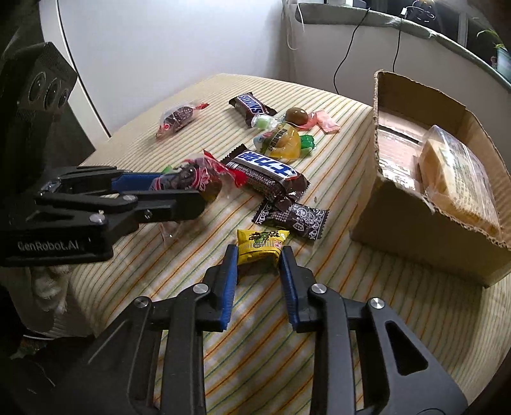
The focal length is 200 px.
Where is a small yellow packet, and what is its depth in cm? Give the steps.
Location: (260, 246)
Edges: (238, 248), (281, 248)
Apparent span = 281 - 238 = 43 px
True span ~ 2.6 cm
Distance from the camera = focal length * true span / apparent span = 200 * 2.6 / 43 = 12.1 cm
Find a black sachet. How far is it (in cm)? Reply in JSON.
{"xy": [291, 219], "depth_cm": 13.4}
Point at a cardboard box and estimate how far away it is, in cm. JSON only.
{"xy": [415, 217], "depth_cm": 7.8}
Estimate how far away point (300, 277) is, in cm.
8.7
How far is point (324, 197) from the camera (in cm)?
15.4
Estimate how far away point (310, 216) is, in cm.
13.7
